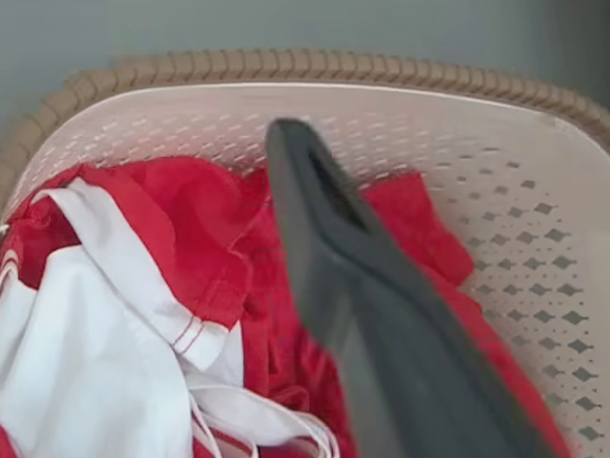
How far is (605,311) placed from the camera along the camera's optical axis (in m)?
0.33

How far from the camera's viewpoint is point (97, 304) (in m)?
0.26

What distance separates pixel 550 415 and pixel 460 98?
0.15 metres

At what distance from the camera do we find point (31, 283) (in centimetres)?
25.3

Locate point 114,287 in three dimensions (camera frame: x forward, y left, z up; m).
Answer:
(0.262, 0.072, -0.024)

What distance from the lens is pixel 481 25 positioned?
460mm

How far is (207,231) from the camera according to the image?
0.929 feet

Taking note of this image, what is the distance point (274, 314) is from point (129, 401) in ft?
0.25

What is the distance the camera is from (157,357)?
26.1cm

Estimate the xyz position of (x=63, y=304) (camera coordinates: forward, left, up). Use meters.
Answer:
(0.252, 0.088, -0.030)

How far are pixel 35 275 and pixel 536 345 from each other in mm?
223

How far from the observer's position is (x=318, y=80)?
0.791 ft

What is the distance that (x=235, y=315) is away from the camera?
0.29 m

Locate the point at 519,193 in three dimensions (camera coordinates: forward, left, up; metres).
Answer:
(0.335, -0.090, 0.017)

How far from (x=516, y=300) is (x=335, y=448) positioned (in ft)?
0.41

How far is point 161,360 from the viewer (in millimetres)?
262

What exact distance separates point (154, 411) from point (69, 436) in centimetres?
3.3

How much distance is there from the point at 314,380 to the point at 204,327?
0.06 meters
